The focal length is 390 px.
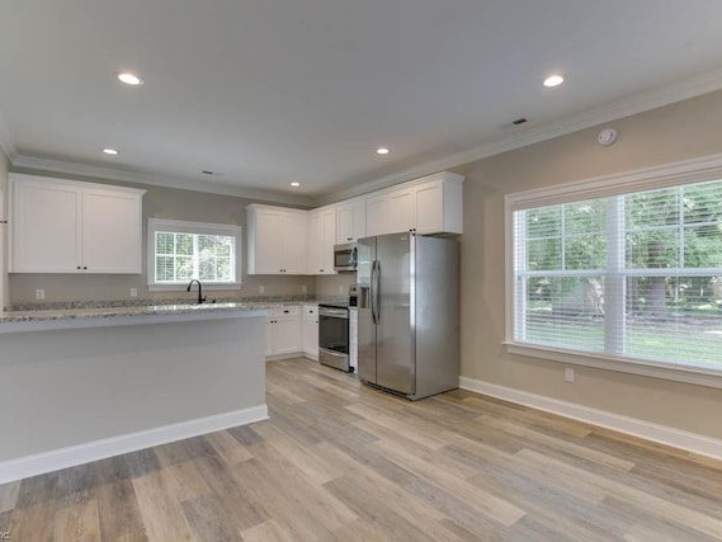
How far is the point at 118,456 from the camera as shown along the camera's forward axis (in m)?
2.85

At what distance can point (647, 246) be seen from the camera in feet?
10.1

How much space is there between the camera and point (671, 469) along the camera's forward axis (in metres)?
2.56

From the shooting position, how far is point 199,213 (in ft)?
19.1

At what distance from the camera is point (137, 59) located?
2.56 meters

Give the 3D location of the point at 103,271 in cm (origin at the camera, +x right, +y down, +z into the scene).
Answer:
(-316, 0, 483)

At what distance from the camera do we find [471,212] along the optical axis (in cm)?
435

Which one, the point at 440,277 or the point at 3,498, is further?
the point at 440,277

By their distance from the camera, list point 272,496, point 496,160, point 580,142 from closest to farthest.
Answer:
point 272,496 < point 580,142 < point 496,160

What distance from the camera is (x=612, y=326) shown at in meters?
3.25

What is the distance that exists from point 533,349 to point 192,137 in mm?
4026

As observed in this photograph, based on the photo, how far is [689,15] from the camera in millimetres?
2096

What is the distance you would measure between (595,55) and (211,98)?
9.14ft

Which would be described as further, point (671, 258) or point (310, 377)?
point (310, 377)

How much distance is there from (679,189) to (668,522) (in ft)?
7.53

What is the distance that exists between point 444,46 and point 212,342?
9.36 ft

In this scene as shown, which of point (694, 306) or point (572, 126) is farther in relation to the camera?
point (572, 126)

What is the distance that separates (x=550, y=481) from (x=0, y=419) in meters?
3.53

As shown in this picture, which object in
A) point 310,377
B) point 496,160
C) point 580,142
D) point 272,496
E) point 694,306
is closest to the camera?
point 272,496

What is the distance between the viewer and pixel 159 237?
218 inches

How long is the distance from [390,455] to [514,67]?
2.87 metres

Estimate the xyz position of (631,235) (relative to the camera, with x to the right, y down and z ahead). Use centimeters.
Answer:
(225, -29, 316)

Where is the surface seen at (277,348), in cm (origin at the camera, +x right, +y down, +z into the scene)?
(-127, 118, 592)
